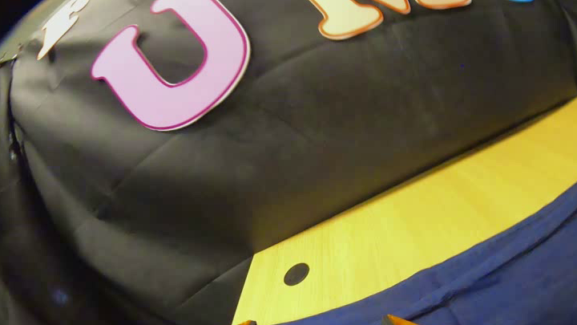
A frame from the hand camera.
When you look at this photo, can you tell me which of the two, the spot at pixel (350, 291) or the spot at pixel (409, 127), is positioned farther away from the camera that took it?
The spot at pixel (409, 127).

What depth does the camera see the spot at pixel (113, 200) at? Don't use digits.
Forty-nine centimetres.

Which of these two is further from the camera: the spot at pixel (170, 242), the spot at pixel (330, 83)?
The spot at pixel (170, 242).

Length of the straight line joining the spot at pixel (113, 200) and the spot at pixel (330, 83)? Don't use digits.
Fifty-two centimetres.

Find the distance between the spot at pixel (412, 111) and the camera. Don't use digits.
Forty centimetres.

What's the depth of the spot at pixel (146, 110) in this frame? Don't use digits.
Forty-two centimetres.

